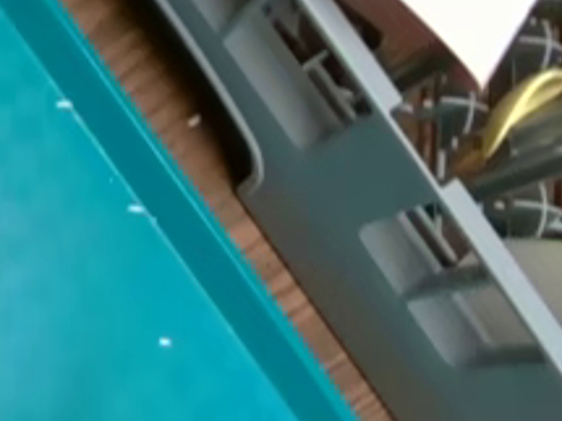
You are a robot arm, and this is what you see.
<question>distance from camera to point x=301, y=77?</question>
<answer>30.8 cm</answer>
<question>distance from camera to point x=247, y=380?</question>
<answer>34.2 cm</answer>
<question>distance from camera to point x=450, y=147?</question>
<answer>38.9 cm</answer>
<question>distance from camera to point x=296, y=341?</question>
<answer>34.1 cm</answer>
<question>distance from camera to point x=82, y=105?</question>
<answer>33.1 cm</answer>
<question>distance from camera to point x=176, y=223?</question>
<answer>33.6 cm</answer>
